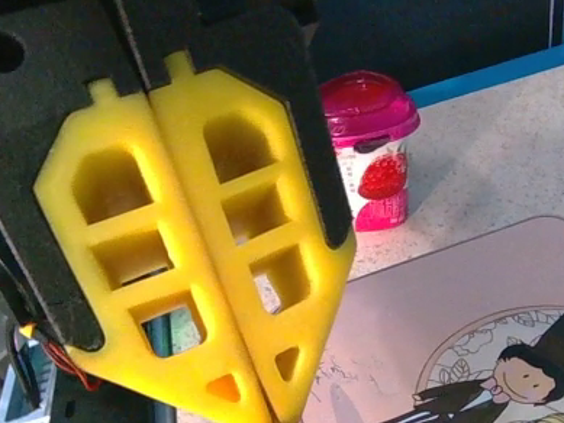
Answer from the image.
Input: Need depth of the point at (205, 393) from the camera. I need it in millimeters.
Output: 92
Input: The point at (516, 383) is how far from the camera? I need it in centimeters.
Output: 22.7
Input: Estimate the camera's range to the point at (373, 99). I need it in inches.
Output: 16.9
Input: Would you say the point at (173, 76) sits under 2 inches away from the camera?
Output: Nope.
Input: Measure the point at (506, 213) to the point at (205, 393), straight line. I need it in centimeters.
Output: 41.9
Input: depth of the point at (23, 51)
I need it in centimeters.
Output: 8.3
